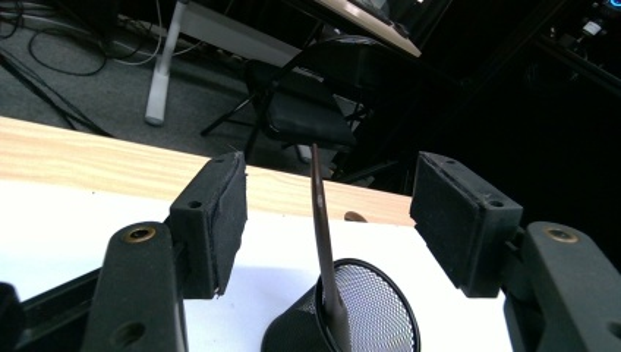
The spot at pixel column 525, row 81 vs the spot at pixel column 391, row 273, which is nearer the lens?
the spot at pixel column 391, row 273

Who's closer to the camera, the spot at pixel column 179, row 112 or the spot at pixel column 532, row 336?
the spot at pixel column 532, row 336

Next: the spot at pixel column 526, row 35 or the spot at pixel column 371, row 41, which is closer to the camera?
the spot at pixel column 371, row 41

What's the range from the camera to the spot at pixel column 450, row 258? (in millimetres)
roughly 90mm

